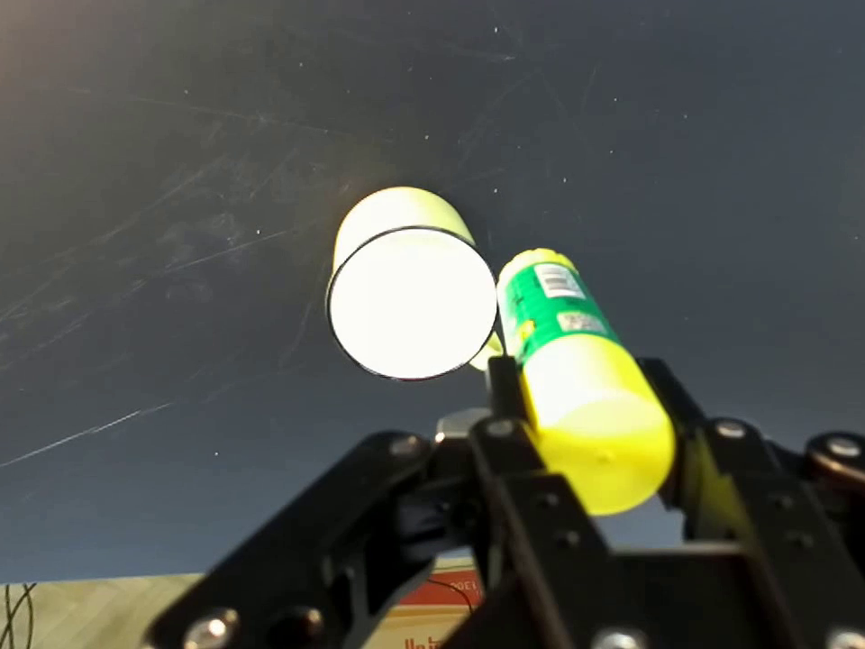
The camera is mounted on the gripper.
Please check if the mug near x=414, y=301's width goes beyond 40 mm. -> yes
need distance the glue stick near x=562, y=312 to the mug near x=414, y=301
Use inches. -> 7.7
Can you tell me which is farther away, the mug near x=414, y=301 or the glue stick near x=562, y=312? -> mug
